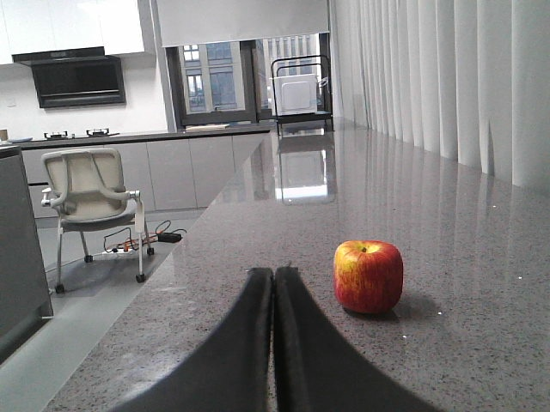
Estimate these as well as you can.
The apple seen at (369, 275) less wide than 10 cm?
Yes.
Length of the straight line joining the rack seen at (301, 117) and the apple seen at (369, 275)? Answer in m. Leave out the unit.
2.248
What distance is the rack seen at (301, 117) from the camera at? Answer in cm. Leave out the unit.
256.7
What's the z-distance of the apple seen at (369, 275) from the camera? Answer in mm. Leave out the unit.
384
